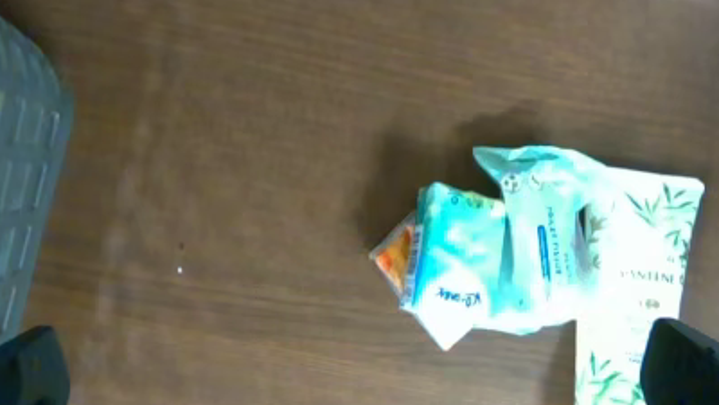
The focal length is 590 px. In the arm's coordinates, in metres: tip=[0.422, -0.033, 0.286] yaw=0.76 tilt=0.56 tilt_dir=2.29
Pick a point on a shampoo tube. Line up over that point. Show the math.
Shampoo tube: at (639, 213)
Spot straight below the gripper: (346, 246)
Offset right in the picture ~ 0.186 m
Offset up in the picture ~ 0.023 m
Picture right, in the arm's axes = (cos(yaw), sin(yaw)) = (cos(0.76), sin(0.76)) = (0.725, 0.689)
Picture up, in the arm's axes = (-sin(yaw), cos(yaw)) = (-0.689, 0.725)
Move = offset right * picture right + offset up * picture up = 0.186 * (0.725, 0.689) + 0.023 * (-0.689, 0.725) = (0.119, 0.145) m
Goal = tip + move = (0.422, -0.033) + (0.119, 0.145) = (0.541, 0.112) m
Distance to move = sqrt(0.119**2 + 0.145**2) = 0.188 m
Lined up already (within 0.02 m)? 0.188 >= 0.02, so no
